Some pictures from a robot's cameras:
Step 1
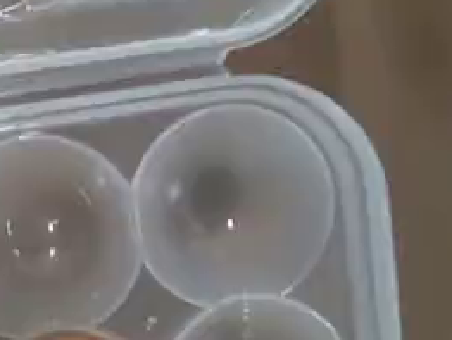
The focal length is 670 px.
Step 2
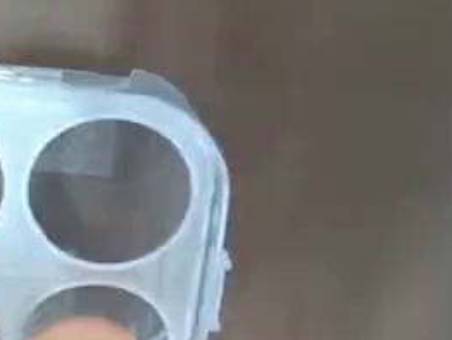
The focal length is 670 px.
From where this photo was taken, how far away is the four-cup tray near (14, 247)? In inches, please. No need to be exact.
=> about 7 in
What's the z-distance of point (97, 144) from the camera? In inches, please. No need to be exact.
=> about 7 in
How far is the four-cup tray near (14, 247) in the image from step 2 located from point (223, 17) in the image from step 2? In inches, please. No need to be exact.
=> about 3 in
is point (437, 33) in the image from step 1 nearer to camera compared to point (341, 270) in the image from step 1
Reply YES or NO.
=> NO
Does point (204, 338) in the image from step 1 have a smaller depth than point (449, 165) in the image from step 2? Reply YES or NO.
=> YES
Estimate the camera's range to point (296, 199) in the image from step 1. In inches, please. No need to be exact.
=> about 7 in
